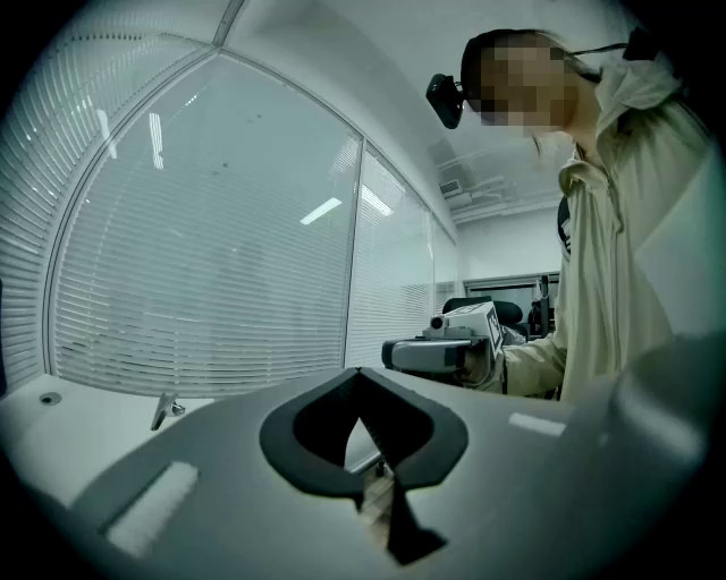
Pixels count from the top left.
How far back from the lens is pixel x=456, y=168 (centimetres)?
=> 253.0
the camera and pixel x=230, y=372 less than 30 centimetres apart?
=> no
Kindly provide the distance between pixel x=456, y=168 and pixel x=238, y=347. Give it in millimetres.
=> 3821
